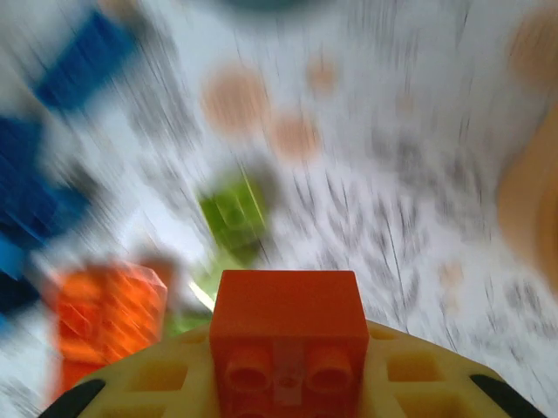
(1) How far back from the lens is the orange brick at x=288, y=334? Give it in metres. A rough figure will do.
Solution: 0.07 m
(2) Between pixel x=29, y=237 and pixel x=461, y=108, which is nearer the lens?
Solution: Pixel x=461, y=108
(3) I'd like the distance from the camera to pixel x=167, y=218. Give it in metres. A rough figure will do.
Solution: 0.22 m
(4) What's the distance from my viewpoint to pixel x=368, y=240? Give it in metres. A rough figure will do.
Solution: 0.20 m
